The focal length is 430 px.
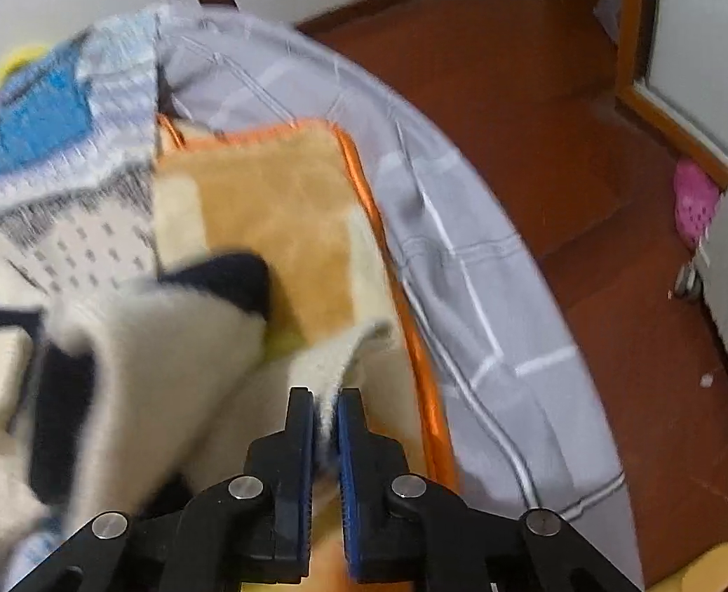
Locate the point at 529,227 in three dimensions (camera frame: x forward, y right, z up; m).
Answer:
(0.822, 0.336, 0.137)

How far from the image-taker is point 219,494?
7.4 centimetres

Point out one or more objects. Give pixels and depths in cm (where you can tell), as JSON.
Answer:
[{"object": "reddish-brown wooden floor", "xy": [645, 324], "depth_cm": 68.0}, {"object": "sweater", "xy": [163, 352]}]

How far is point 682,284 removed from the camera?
2.149ft

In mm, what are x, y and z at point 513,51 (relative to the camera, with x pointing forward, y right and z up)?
(1125, 476, 742)

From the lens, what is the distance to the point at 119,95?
385 mm

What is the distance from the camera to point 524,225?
2.713 feet

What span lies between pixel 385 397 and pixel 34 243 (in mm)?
296

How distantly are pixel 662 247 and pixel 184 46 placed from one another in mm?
908

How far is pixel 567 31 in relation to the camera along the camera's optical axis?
1143 millimetres

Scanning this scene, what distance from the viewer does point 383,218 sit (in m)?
0.28

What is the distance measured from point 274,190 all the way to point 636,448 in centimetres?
68.9

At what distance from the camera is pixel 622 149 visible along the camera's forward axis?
2.825 ft

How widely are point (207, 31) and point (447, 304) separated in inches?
17.93

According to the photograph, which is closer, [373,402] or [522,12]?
[373,402]

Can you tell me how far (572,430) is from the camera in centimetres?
19.0

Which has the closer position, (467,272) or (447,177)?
(467,272)

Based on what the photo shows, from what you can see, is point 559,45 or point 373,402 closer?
point 373,402
